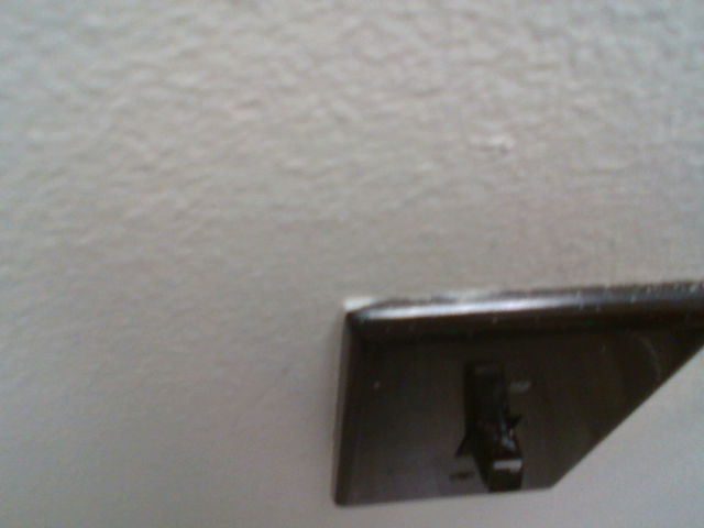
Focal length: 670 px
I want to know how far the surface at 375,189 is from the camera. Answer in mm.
Approximately 101mm.
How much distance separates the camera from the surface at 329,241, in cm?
I'd estimate 10.9cm.
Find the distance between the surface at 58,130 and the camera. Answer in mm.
Approximately 87mm.
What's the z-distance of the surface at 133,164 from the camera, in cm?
9.3cm.
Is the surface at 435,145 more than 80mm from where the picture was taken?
Yes.
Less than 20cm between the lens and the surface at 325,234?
Yes.
